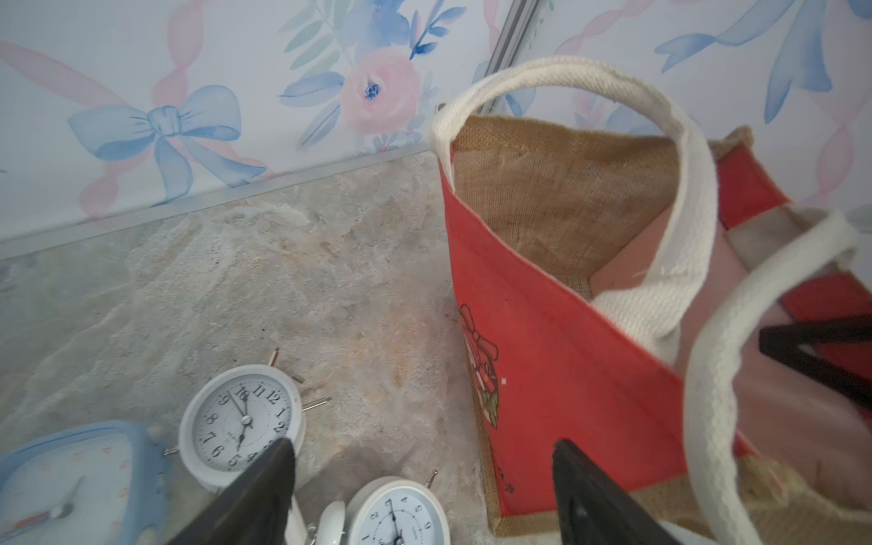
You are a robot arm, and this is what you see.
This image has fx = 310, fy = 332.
Question: If the blue square alarm clock at (83, 491) were moved halfway toward the white round clock at (246, 409), would it then be left of the white round clock at (246, 409) in the camera's view?
Answer: Yes

Question: Suppose the white round clock at (246, 409) stays put and the blue square alarm clock at (83, 491) is blown away from it. Would the blue square alarm clock at (83, 491) drift to the right in the photo?
Answer: No

